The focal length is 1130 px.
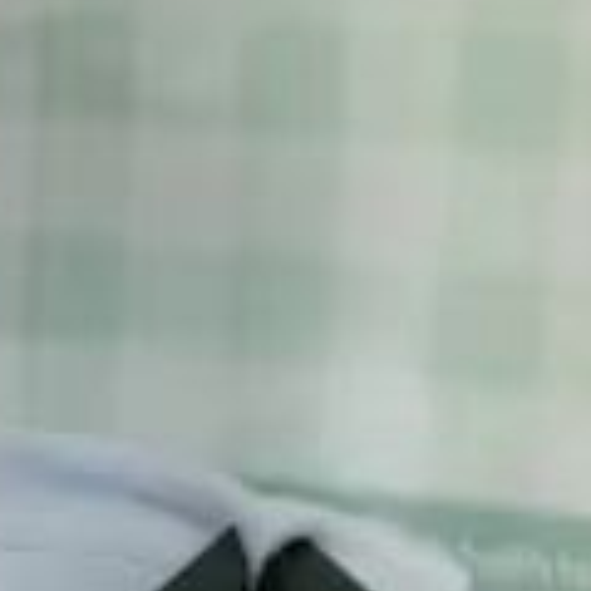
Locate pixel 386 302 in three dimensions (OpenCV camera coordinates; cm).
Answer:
(3.5, 0.3, 43.2)

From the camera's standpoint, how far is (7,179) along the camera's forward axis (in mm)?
444

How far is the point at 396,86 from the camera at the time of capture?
0.43 m

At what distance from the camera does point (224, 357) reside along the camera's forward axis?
1.429 ft

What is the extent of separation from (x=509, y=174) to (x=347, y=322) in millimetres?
82

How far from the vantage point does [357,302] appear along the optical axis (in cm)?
43.2

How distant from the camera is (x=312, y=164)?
435 millimetres

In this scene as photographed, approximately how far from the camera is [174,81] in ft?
1.44

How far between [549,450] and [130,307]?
169 millimetres

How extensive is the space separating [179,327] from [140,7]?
12.5 cm

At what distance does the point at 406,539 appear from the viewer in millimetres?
428

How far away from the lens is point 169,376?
0.44 m

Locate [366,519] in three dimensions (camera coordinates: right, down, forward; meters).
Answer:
(0.027, 0.086, 0.430)

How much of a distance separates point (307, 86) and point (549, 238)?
108mm

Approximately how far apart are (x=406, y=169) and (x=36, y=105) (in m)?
0.15

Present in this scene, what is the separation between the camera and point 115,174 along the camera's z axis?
440 mm

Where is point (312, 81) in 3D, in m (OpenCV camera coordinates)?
(0.006, -0.082, 0.435)
